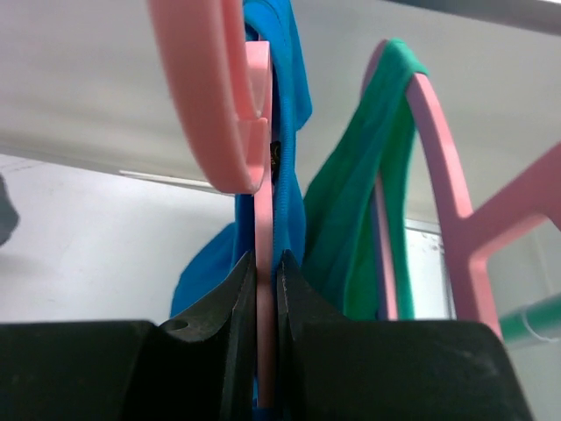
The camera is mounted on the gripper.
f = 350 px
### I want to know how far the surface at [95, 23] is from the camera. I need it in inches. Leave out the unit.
18.4

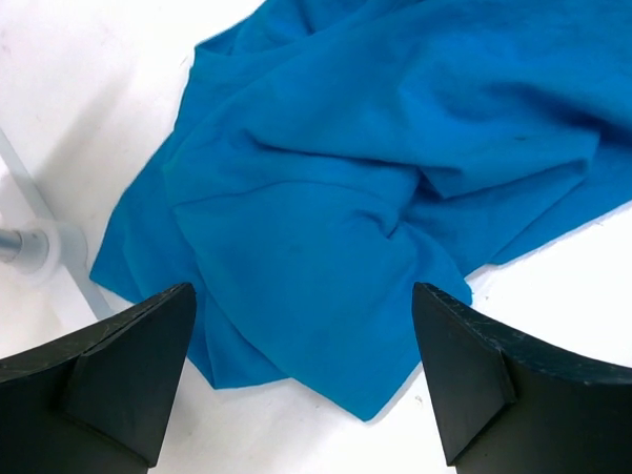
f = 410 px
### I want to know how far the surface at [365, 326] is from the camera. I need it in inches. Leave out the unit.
8.9

